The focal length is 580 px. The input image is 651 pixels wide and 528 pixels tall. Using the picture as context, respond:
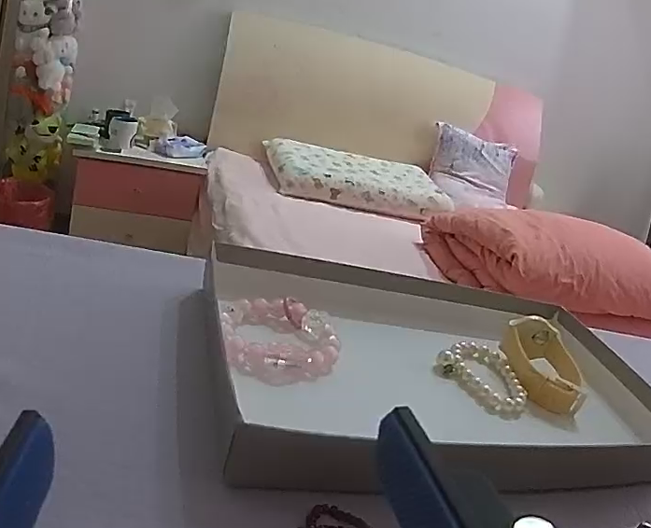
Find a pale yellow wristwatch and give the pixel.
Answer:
[547, 365]

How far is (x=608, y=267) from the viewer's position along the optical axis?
1372 mm

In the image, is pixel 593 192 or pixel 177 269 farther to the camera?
pixel 593 192

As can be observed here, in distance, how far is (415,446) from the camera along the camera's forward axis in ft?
0.333

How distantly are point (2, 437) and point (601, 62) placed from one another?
9.947 ft

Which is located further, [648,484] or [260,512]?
[648,484]

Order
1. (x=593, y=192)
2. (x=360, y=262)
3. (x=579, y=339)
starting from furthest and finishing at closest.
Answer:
(x=593, y=192) > (x=360, y=262) > (x=579, y=339)

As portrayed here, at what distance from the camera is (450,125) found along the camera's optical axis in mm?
2313

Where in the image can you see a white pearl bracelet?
[485,377]

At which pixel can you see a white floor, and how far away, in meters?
[391, 368], 0.374 meters

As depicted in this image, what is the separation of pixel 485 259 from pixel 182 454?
130.3 cm

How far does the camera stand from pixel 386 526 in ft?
0.775

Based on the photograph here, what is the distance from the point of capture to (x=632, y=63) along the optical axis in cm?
261.8

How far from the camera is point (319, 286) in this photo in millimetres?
429

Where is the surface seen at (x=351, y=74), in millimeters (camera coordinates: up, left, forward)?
(753, -122, 2207)

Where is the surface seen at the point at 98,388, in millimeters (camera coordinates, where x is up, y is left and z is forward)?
(-63, 111, 265)

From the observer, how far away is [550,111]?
2577 millimetres

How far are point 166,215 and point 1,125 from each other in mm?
750

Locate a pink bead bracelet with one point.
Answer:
(279, 335)

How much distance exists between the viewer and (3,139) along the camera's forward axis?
1.885 metres

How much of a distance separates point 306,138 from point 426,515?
221.9cm
